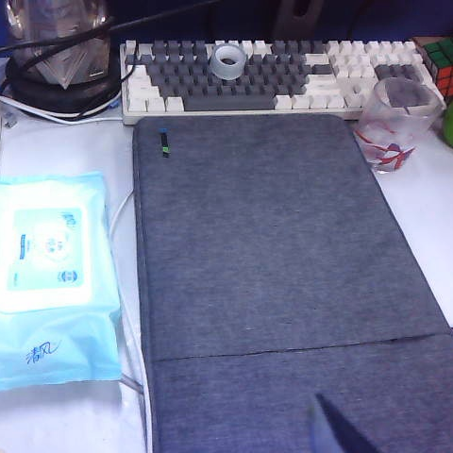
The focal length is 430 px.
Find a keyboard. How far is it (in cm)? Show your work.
Position in the image: (290, 75)
Endpoints: (123, 82), (429, 75)
Size in the image = √((429 - 123)² + (82 - 75)²) = 306 px
Physical size ≈ 42.9 cm
Distance = focal length · physical size / size in the image = 430 · 42.9 / 306 = 60.3 cm
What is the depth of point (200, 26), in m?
0.641
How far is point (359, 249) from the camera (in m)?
0.439
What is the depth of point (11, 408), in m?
0.338
